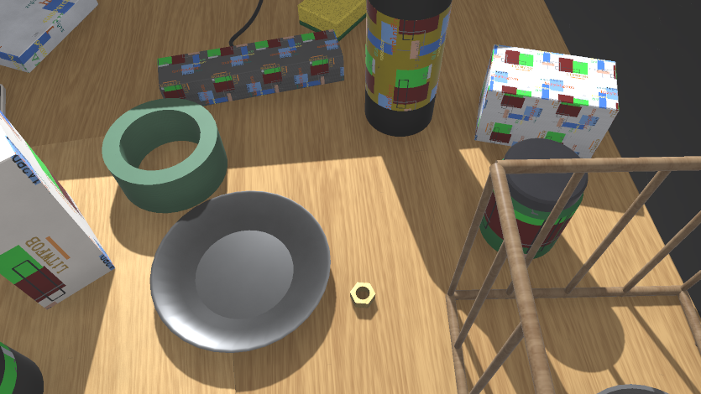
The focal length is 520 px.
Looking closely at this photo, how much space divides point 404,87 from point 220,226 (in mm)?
220

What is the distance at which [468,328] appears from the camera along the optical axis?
384 mm

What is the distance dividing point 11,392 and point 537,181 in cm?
42.2

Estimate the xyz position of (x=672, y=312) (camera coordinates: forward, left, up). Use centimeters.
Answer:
(45.0, -27.9, -10.0)

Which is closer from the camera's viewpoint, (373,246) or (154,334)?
(154,334)

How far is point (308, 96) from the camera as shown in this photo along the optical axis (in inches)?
23.60

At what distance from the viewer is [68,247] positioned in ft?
1.390

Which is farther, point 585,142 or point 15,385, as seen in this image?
point 585,142

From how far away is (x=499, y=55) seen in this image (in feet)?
1.724

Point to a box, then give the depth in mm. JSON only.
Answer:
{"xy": [546, 99], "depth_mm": 492}

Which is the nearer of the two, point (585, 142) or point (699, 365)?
point (699, 365)

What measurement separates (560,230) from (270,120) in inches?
12.64

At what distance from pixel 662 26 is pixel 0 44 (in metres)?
1.939

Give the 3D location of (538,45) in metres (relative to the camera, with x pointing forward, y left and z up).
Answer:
(0.644, -0.233, 0.188)

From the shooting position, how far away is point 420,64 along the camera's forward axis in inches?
19.01

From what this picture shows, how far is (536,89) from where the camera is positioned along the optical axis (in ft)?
1.635

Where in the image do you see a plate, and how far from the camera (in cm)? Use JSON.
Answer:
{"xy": [240, 272], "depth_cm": 47.0}

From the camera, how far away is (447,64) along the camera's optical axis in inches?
24.71

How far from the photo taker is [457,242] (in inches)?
19.33

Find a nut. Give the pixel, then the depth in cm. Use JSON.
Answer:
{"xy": [363, 302], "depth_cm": 44.8}
